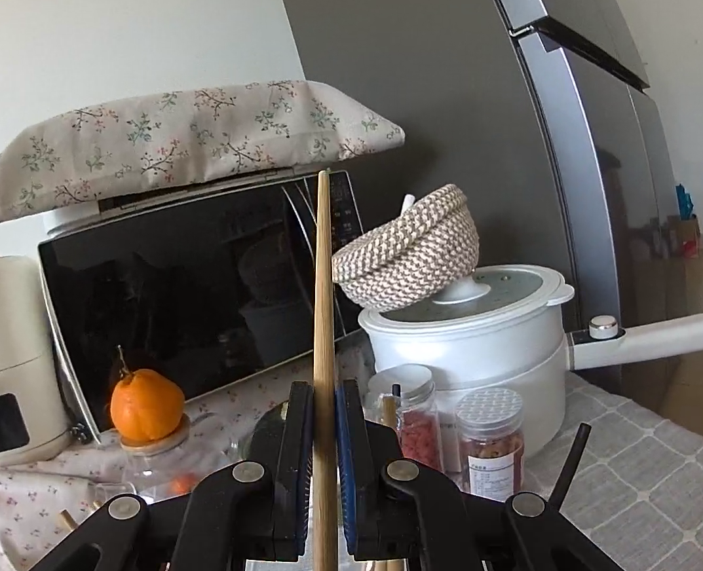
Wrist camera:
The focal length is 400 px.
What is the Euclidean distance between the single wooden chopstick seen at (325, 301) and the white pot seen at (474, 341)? 9.1 inches.
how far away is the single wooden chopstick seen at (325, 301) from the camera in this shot 5.7 inches.
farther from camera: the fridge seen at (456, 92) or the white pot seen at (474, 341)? The fridge.
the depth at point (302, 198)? 21.7 inches.
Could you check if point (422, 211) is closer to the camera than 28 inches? Yes.
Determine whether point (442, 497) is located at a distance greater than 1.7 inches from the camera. Yes.
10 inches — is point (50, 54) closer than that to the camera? No.
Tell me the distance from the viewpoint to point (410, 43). 24.6 inches.
